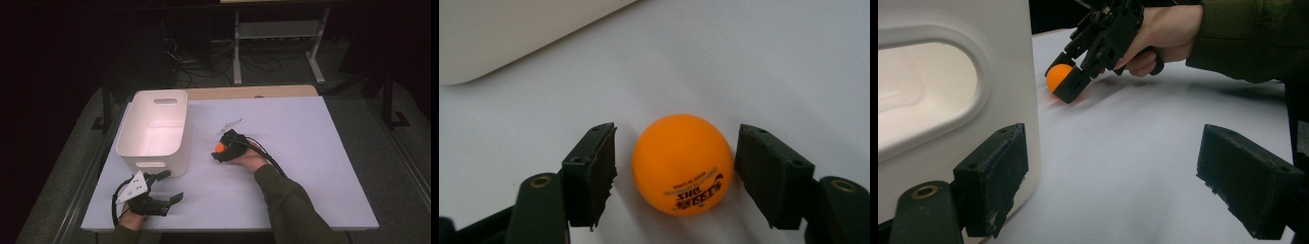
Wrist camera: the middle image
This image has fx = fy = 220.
Operator: Given point (453, 126) and the orange ball at (682, 165), return the one closer to the camera.
Options: point (453, 126) | the orange ball at (682, 165)
Robot: the orange ball at (682, 165)
Operator: Report the depth value at point (601, 155).
Options: 115 millimeters | 74 millimeters
Robot: 74 millimeters
Operator: what depth is point (823, 182) at
Options: 91 millimeters | 133 millimeters | 62 millimeters
Robot: 62 millimeters
Operator: How much is the distance from the orange ball at (682, 165) to point (601, 155)?
Options: 27 millimeters | 45 millimeters | 74 millimeters | 17 millimeters
Robot: 27 millimeters
Operator: Give me the depth of point (640, 71).
Options: 136 millimeters | 269 millimeters | 532 millimeters | 1051 millimeters
Robot: 136 millimeters
Operator: Range to point (530, 56)?
Options: 146 millimeters | 85 millimeters
Robot: 146 millimeters
Operator: the depth at point (736, 231)?
Options: 46 millimeters | 96 millimeters
Robot: 96 millimeters
